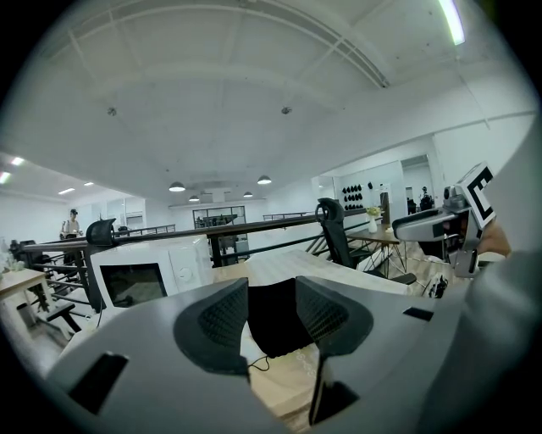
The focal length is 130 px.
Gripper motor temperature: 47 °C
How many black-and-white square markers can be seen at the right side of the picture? There is one black-and-white marker there.
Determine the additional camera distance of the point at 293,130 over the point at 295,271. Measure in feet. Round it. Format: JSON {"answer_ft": 8}
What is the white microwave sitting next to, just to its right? A pale wooden table or counter
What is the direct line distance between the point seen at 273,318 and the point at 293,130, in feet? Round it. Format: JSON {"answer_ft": 13}
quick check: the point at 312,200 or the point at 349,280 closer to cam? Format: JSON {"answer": "point at 349,280"}
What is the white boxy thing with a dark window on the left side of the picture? A microwave oven
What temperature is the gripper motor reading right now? The gripper motor is reading 47 °C.
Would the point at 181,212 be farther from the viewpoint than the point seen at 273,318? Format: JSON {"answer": true}
